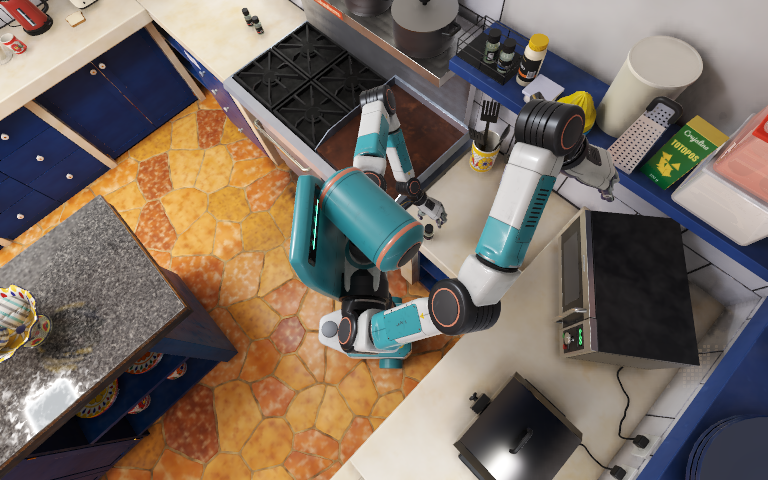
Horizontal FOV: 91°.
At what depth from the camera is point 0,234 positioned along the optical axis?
2.80m

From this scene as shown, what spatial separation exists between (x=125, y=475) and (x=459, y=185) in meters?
2.58

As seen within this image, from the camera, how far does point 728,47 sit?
89.1cm

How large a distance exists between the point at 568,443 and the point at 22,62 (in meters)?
3.53

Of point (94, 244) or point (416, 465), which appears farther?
point (94, 244)

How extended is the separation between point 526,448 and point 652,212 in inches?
37.85

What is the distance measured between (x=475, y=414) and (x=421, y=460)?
0.25 metres

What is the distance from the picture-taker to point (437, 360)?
7.714 feet

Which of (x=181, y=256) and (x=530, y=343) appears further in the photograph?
(x=181, y=256)

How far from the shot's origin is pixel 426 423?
1.38 meters

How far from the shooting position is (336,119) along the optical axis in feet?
6.46

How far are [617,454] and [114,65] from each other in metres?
3.62

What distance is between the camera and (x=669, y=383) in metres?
1.36

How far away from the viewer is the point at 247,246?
8.997 ft

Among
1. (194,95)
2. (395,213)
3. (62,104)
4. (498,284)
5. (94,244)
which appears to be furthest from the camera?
(194,95)

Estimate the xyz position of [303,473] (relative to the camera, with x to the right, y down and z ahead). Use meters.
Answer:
(-0.468, 1.359, 2.181)

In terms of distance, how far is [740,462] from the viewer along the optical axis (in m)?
0.57

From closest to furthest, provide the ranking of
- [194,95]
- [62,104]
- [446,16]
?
[446,16], [62,104], [194,95]

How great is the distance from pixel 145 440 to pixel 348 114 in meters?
2.31

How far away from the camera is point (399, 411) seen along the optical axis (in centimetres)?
139.6

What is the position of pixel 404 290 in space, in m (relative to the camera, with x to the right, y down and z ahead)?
(0.138, 0.341, 2.531)

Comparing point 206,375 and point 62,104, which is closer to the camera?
point 206,375

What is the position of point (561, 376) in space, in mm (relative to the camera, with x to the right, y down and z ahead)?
(662, 509, 1397)
